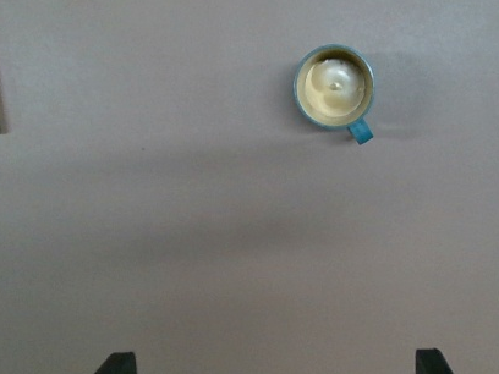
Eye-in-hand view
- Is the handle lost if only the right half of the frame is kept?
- No
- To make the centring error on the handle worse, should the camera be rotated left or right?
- Left
